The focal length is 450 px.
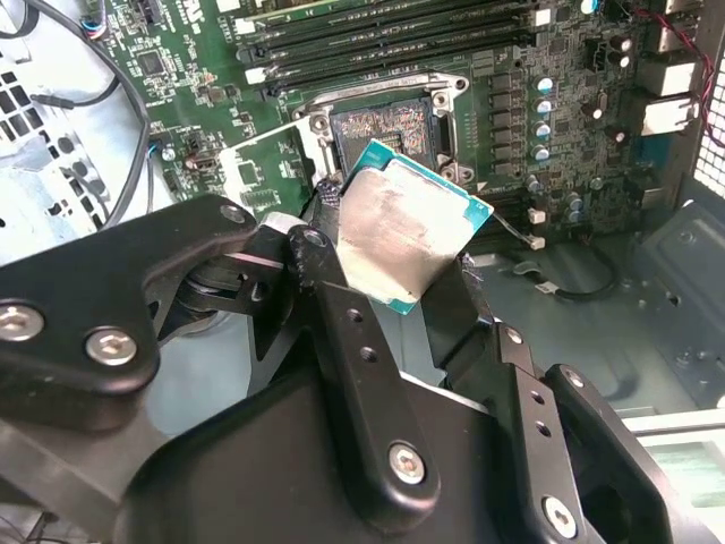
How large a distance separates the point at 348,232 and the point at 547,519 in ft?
0.320

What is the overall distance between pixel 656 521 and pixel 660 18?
0.240 meters

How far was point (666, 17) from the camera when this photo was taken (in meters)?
0.220

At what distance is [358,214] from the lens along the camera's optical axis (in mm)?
140

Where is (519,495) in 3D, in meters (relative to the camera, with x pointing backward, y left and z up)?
(-0.068, -0.024, -0.034)

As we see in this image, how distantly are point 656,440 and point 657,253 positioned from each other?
104 millimetres

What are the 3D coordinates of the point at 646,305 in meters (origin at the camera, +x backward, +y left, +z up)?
(-0.250, -0.160, -0.020)

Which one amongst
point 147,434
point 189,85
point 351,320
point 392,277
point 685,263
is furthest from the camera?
point 189,85

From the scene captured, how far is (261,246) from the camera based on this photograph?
0.357ft

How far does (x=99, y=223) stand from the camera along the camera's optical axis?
1.020 ft

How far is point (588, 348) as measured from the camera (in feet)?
0.791

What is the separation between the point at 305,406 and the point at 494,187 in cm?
24.9

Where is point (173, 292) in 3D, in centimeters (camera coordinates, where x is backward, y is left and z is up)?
(-8.9, 3.7, -0.5)

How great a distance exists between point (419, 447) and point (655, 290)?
236mm

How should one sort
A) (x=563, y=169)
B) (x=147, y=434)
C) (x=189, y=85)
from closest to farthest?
1. (x=147, y=434)
2. (x=189, y=85)
3. (x=563, y=169)

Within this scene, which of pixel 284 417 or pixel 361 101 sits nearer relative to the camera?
pixel 284 417

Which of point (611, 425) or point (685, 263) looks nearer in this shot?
point (611, 425)

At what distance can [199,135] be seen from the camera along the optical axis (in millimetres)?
271

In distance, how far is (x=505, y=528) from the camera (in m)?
0.067

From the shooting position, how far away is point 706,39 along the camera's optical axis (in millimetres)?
215

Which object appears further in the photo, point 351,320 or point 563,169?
point 563,169

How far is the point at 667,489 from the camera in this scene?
0.085 m
